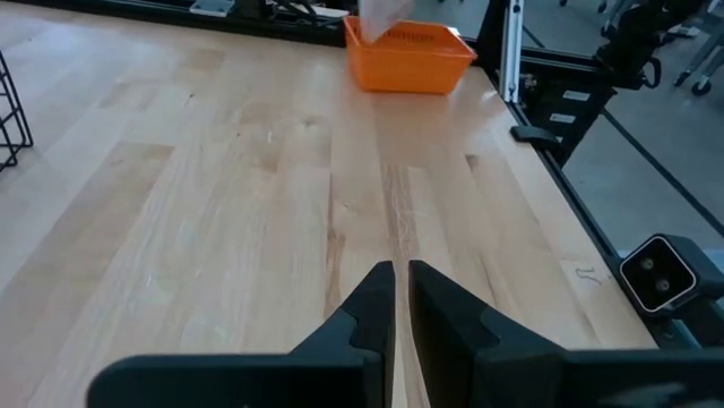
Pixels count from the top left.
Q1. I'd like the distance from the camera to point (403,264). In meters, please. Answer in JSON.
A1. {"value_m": 0.271}

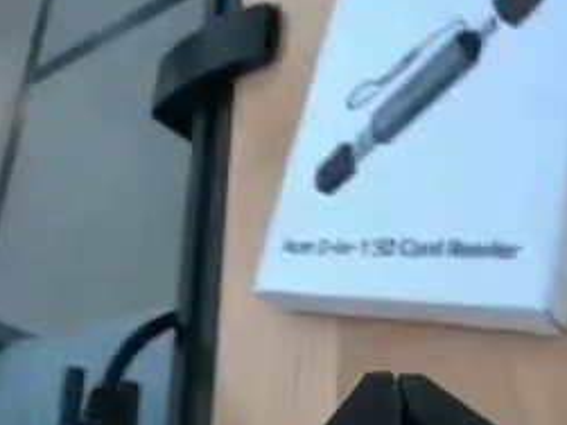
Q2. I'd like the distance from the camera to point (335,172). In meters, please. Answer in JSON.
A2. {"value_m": 0.197}

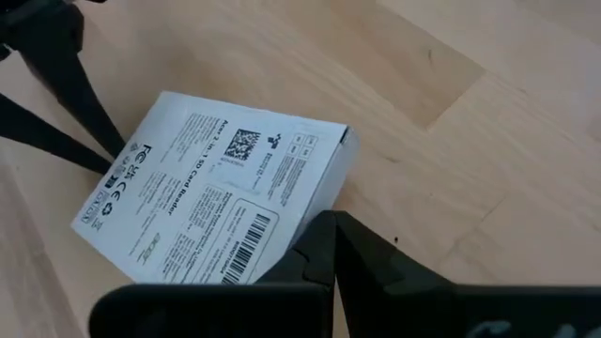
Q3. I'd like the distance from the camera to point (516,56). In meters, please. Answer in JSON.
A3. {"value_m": 0.158}

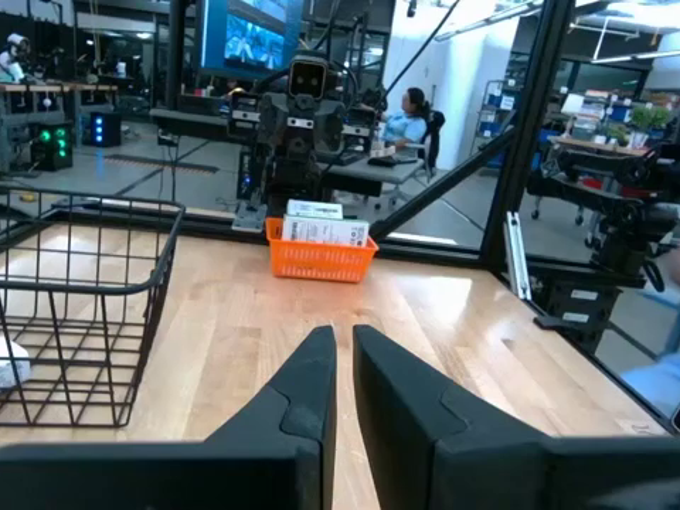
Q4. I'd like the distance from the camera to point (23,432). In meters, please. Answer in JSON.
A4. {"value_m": 0.286}

